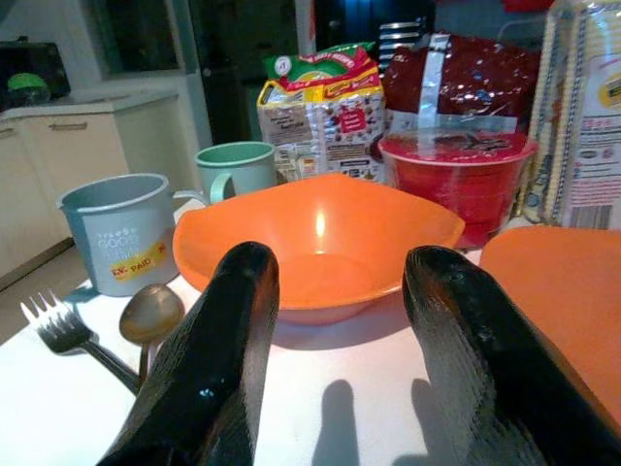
How far from the surface at (425, 43) is the surface at (288, 362)? (in m) Use a full sentence. From the surface at (288, 362) to the surface at (425, 43) it is 0.333 m.
what depth is the surface at (94, 417) at
(in m) Use a full sentence. The scene depth at the surface at (94, 417) is 0.206 m.
Which is nearer in depth, the surface at (288, 362) or the surface at (425, 43)? Use a full sentence. Between the surface at (288, 362) and the surface at (425, 43), the one more in the foreground is the surface at (288, 362).
Estimate the depth separation of the surface at (88, 298) relative to the surface at (358, 413). (in m) Use a full sentence. Along the optical axis, the surface at (88, 298) is offset behind the surface at (358, 413) by 0.106 m.
Which one's nearer, the surface at (75, 330) or the surface at (277, 199)? Use a full sentence. In this photo, of the surface at (75, 330) and the surface at (277, 199), the one closer to the camera is the surface at (75, 330).
How far is the surface at (358, 413) away from the surface at (88, 298)? (in m) Use a full sentence. The distance of the surface at (358, 413) from the surface at (88, 298) is about 0.224 m.
Please give distance of the surface at (94, 417) from the surface at (75, 330). (in m) Use a full sentence. The vector from the surface at (94, 417) to the surface at (75, 330) has a length of 0.081 m.
